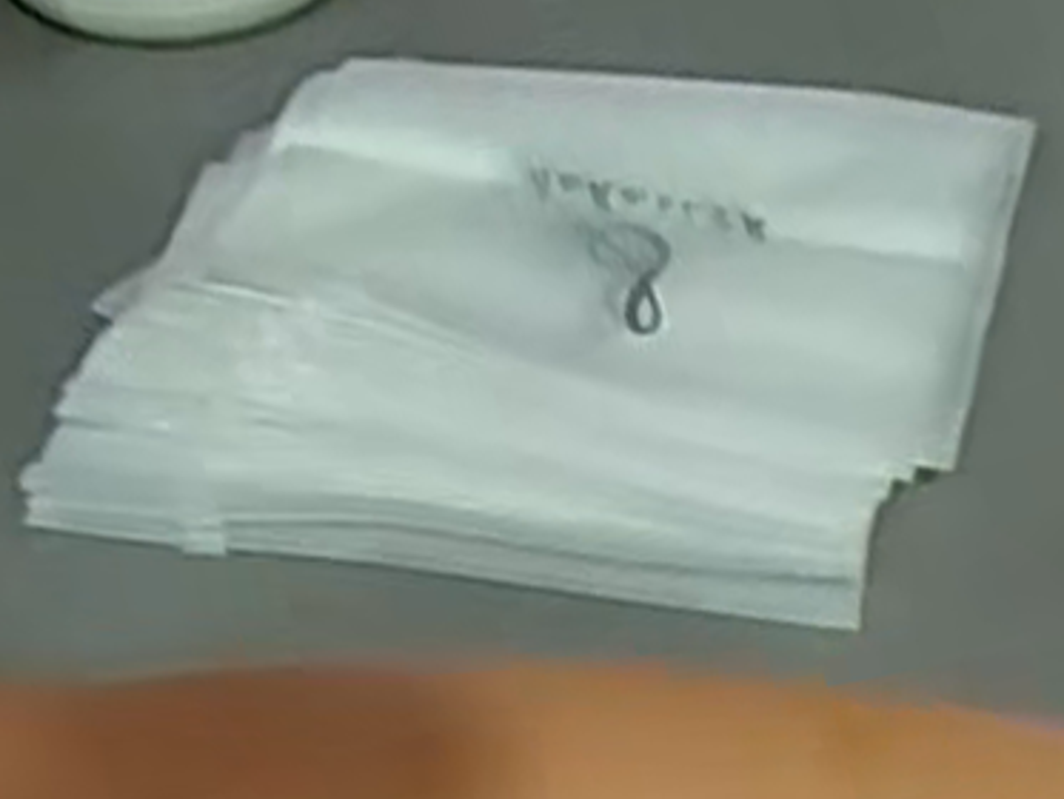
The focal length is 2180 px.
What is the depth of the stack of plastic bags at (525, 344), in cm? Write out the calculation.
Endpoints: (98, 300), (971, 408)
True span ≈ 26.5 cm
Apparent span = √((971 − 98)² + (408 − 300)²) = 880 px
Depth = focal length × true span / apparent span = 2180 × 26.5 / 880 = 65.6 cm
